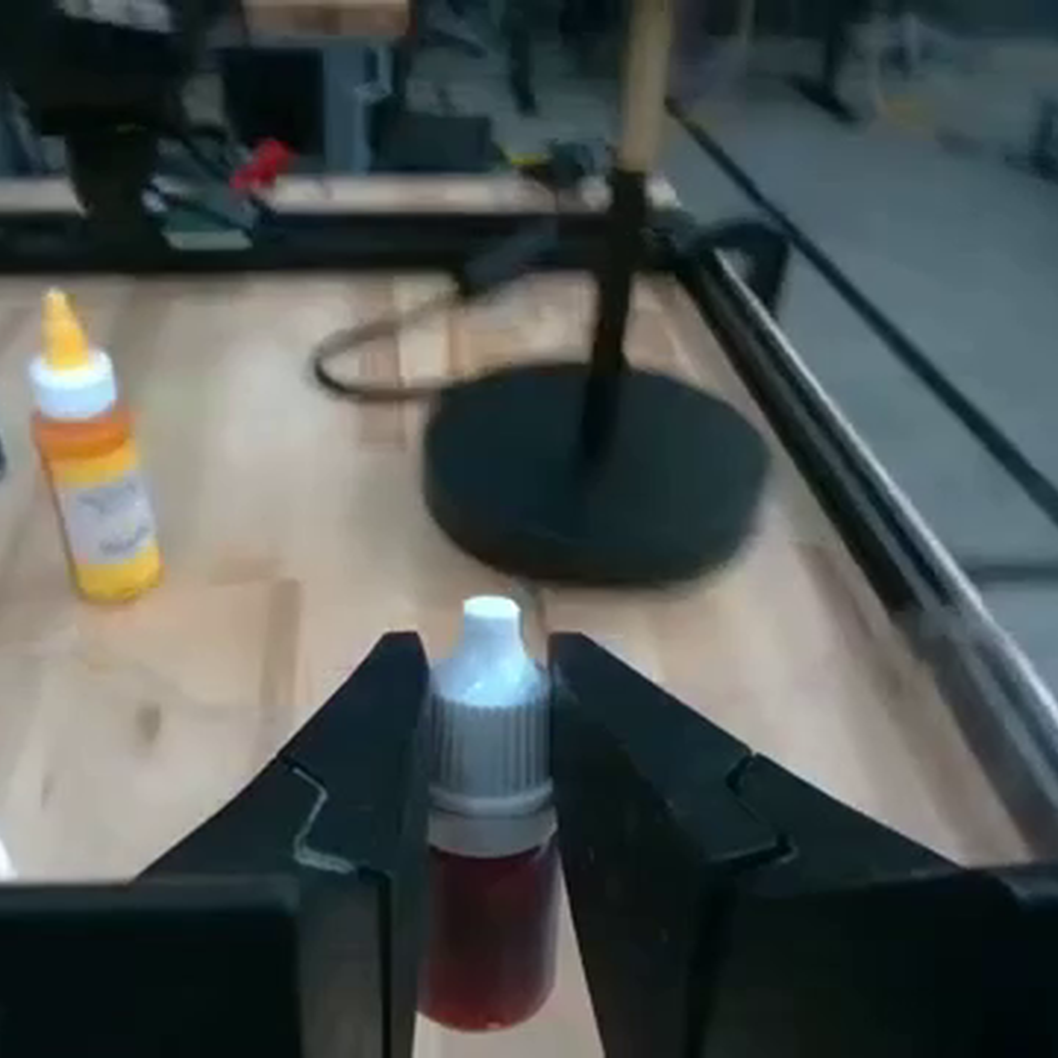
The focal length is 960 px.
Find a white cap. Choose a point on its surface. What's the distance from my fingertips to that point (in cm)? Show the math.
Where the fingertips would meet: at (505, 689), depth ≈ 10.9 cm
White cap: at (492, 792), depth ≈ 9.9 cm
Forward = object depth − fingertip depth = 9.9 − 10.9 = -1.0 cm
Right of the fingertips ≈ -0.2 cm
Down from the fingertips ≈ 0.9 cm
Distance = √(forward² + right² + down²) = √((-1.0)² + (-0.2)² + 0.9²) = 1.4 cm
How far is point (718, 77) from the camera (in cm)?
441.7
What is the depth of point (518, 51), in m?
4.538
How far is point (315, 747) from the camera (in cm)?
7.7
